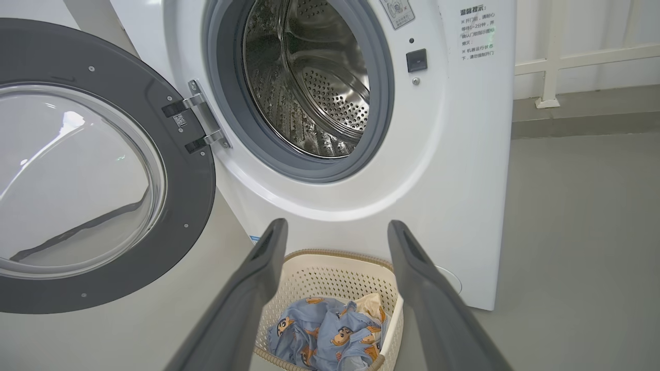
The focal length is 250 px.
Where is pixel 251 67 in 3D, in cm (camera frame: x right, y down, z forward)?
(-16.2, -24.3, 52.2)

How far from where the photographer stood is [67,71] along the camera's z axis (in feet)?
1.135

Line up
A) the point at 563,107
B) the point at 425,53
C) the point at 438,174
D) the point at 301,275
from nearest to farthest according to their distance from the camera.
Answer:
the point at 425,53 < the point at 438,174 < the point at 301,275 < the point at 563,107

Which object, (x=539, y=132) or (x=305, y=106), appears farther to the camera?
(x=539, y=132)

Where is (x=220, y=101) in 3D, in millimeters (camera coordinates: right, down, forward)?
(-200, -152, 464)

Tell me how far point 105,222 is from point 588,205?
102.3cm

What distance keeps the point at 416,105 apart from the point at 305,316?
15.80 inches

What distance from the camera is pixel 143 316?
2.381 feet

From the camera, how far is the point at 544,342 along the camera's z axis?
39.4cm

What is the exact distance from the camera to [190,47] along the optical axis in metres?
0.422

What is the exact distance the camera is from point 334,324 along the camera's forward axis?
0.433 meters

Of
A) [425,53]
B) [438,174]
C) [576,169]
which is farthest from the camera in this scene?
[576,169]

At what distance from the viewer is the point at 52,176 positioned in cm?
36.2

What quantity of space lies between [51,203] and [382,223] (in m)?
0.525

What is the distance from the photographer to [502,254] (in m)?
0.549

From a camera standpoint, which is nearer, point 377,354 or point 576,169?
point 377,354

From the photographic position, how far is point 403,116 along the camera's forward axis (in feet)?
1.089

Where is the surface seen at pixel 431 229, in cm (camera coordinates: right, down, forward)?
(15.9, 7.0, 39.5)

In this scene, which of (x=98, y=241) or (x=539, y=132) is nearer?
(x=98, y=241)

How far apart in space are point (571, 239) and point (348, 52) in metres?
0.665

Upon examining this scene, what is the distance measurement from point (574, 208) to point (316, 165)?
25.16 inches

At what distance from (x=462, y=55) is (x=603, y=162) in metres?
0.797

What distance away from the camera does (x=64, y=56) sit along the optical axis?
1.124 ft
